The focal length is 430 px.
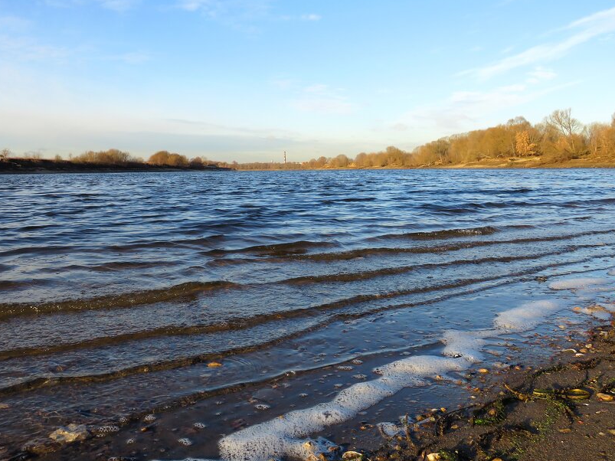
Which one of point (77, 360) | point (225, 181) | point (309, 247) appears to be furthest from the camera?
point (225, 181)

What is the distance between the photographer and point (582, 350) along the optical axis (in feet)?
12.9

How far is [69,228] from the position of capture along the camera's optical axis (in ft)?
37.0

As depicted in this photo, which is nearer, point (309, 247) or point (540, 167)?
point (309, 247)

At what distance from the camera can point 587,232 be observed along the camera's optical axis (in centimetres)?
1153

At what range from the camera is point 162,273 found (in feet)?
22.9

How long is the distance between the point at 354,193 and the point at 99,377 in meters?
23.6

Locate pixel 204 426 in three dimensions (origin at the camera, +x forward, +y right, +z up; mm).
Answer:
(2740, -670, -1276)

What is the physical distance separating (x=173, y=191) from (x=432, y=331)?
27.3 metres

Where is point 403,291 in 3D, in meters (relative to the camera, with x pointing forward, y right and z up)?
(6.16, 1.36, -0.88)

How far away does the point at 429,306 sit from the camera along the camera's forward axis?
546 cm

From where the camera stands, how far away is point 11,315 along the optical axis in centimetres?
492

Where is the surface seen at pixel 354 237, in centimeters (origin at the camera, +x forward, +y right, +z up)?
(1055, 116, -17)

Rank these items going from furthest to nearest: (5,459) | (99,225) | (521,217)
(521,217)
(99,225)
(5,459)

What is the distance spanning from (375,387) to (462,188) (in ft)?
88.7

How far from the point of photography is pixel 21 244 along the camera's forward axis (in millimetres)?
8884

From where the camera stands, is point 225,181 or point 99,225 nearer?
point 99,225

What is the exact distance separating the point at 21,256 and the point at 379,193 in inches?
798

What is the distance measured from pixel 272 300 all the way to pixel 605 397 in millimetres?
3714

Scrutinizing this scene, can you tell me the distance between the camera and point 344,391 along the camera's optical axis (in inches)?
126

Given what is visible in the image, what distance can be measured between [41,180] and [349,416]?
5160 centimetres

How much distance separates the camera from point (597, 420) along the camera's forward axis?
2.68 meters

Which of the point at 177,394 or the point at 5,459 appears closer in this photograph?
the point at 5,459
